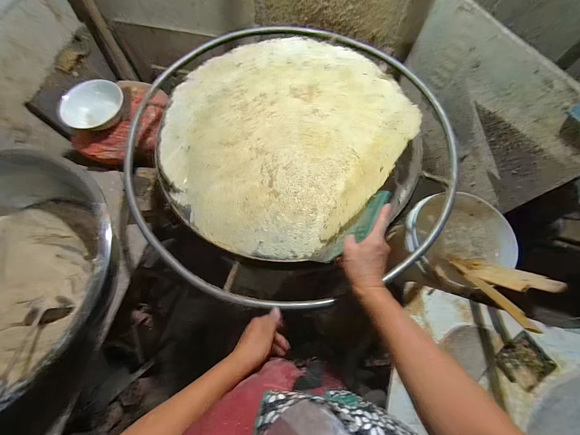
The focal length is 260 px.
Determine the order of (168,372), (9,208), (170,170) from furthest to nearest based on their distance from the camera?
1. (168,372)
2. (9,208)
3. (170,170)

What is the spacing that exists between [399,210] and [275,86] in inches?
17.91

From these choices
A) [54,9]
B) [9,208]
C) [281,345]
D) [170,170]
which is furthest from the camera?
[54,9]

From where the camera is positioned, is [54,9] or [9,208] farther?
[54,9]

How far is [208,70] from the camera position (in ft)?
2.286

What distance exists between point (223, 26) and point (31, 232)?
93.5 centimetres

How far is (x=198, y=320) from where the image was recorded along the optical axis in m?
1.208

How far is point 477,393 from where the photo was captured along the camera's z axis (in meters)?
0.279

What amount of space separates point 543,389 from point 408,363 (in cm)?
52.4

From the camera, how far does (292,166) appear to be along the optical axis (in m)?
0.596

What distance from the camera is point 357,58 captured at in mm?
713

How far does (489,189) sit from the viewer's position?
0.828 m

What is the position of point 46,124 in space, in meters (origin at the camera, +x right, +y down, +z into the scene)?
(-0.887, -0.337, 0.929)

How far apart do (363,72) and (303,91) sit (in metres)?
0.176

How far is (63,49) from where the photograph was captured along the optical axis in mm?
924

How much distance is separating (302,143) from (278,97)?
0.518ft

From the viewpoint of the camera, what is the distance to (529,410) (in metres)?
0.564

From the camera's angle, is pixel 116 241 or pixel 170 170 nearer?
pixel 170 170

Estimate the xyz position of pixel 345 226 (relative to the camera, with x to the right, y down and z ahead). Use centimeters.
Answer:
(10.6, 1.8, 49.2)

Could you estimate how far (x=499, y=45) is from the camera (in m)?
0.665

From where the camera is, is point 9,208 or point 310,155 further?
point 9,208

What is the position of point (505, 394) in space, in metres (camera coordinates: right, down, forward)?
(0.485, 0.399, 0.575)

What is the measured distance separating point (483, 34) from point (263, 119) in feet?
2.077
